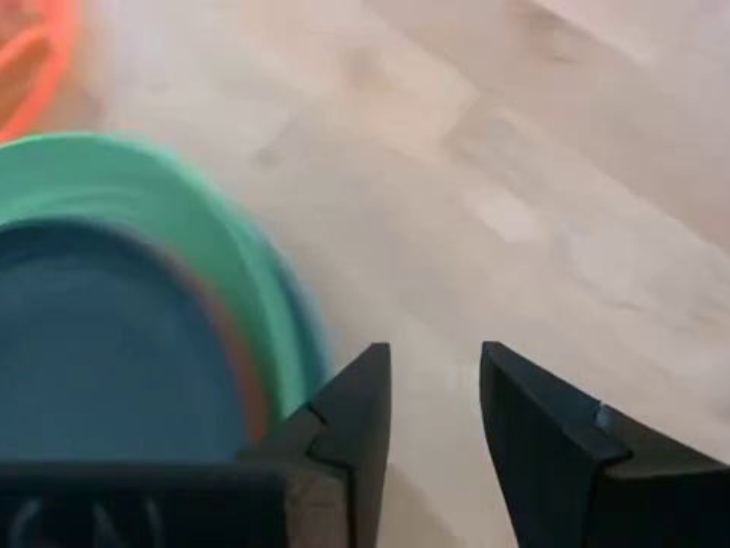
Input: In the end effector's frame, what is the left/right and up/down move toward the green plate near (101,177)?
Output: Left: 12.8 centimetres, then up: 2.4 centimetres.
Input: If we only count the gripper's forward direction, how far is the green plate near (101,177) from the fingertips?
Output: ~10.8 centimetres.
